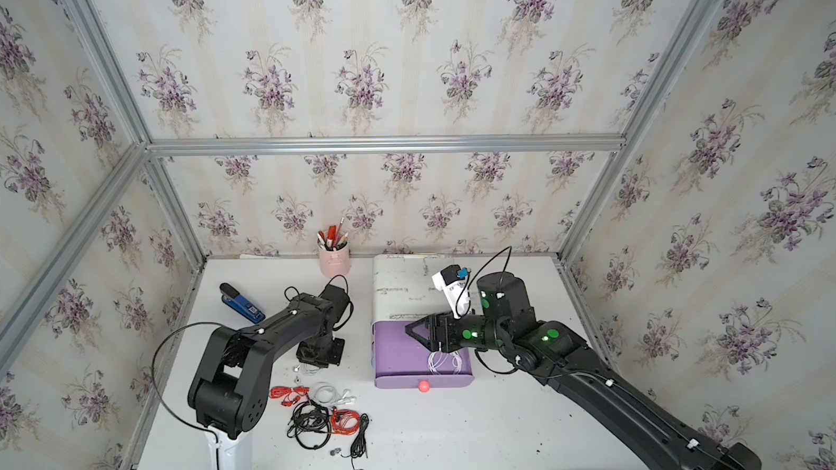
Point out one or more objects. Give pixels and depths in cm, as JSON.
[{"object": "red pens in cup", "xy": [330, 239], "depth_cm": 113.7}, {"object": "aluminium frame rail", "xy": [157, 147], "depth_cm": 95.3}, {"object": "blue stapler", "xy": [230, 296], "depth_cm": 107.5}]
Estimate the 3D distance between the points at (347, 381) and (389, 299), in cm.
25.2
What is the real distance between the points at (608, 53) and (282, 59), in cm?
71.2
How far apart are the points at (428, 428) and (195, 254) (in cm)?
88.3
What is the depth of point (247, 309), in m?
1.057
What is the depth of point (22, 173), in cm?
64.4
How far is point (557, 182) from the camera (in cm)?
108.8
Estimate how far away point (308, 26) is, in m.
0.798
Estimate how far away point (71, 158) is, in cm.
74.9
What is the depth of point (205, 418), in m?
0.541
